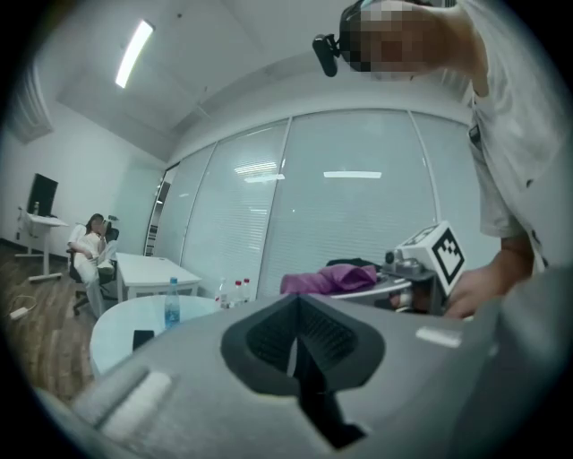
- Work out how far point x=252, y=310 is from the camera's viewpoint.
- 7.8 cm from the camera.
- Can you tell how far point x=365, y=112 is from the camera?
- Around 89.4 cm.
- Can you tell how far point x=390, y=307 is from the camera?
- Estimated at 11.7 cm.
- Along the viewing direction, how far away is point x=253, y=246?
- Somewhere near 98.8 cm.
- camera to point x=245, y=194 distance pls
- The camera is 113.8 cm from point x=245, y=194.
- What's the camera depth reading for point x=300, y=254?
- Its depth is about 85.5 cm.
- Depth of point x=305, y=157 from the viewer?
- 99.9 cm.
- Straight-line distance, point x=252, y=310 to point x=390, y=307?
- approx 14.7 cm
